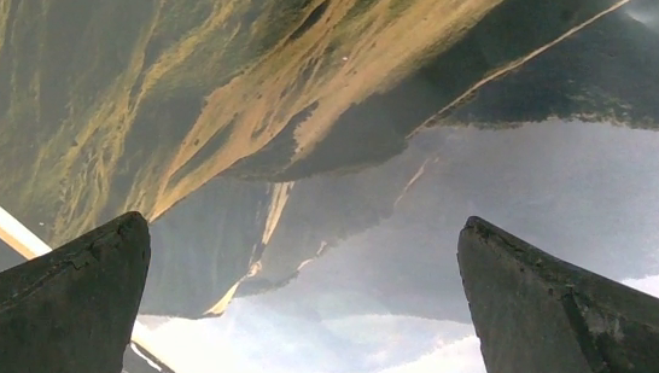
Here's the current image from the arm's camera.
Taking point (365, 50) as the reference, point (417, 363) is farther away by 9.4 centimeters.
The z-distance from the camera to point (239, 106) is 17.0 centimeters.
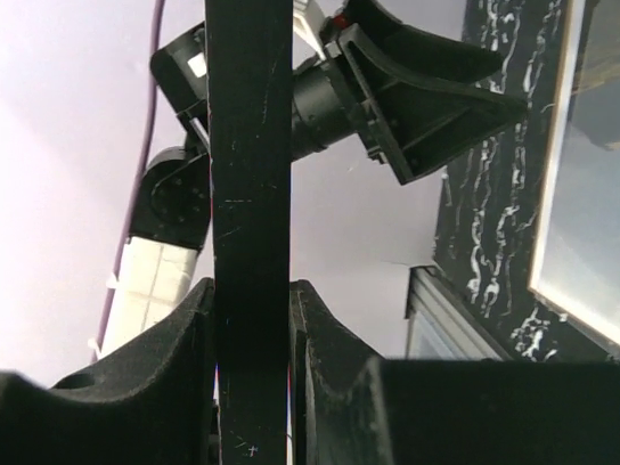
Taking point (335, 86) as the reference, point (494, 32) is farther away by 24.8 centimeters.
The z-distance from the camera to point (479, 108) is 30.0 centimeters.
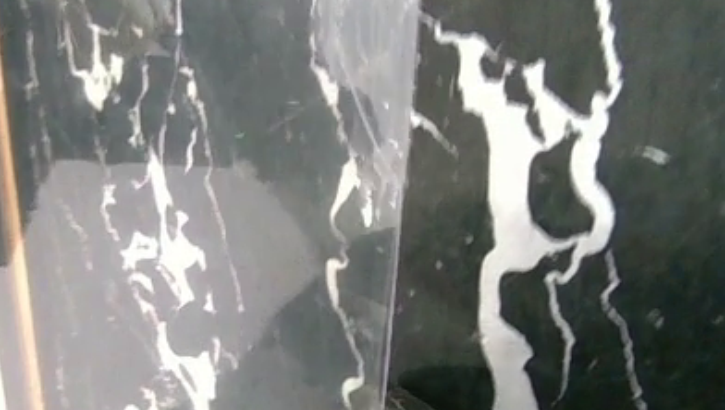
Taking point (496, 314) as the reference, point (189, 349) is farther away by 7.2 centimeters.
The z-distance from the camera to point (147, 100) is 19.1 centimeters.
